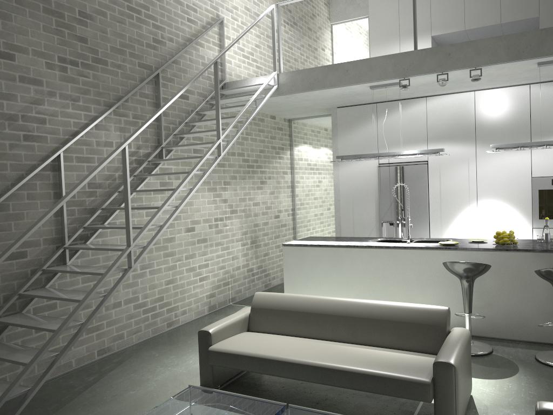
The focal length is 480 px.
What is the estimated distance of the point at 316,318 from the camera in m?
4.23

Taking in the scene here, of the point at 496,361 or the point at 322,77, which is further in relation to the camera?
the point at 322,77

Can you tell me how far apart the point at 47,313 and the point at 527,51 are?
5608 mm

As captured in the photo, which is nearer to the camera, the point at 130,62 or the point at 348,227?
the point at 130,62

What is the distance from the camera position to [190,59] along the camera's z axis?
21.1 feet

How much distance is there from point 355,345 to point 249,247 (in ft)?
12.7

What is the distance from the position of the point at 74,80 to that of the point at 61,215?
1364 millimetres

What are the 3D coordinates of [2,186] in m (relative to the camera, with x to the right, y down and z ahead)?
(-2.36, -0.18, 4.14)

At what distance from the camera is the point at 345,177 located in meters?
7.84

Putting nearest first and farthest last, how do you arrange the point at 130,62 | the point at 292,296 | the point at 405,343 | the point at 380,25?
the point at 405,343, the point at 292,296, the point at 130,62, the point at 380,25

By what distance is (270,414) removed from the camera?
10.1 ft

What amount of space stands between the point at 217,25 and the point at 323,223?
12.6 feet

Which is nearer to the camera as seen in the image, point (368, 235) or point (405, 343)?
point (405, 343)

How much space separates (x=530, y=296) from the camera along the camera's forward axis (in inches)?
195

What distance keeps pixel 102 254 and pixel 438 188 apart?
15.8ft

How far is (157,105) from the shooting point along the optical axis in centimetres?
582

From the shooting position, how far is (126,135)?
5390 millimetres

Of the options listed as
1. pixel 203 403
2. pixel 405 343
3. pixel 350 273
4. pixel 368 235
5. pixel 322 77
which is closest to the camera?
pixel 203 403

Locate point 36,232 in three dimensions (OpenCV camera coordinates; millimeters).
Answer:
(-2209, 226, 4406)

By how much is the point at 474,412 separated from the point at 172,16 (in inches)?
216

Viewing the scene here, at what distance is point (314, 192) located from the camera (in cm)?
882

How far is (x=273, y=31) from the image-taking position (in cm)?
661

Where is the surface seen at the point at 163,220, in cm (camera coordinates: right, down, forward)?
(-140, 16, 591)
